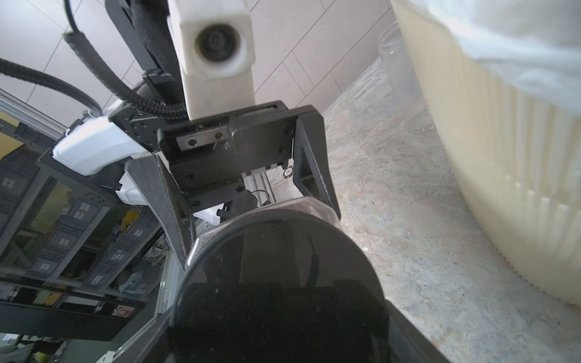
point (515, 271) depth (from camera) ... 227 mm
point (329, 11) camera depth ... 555 mm
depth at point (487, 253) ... 250 mm
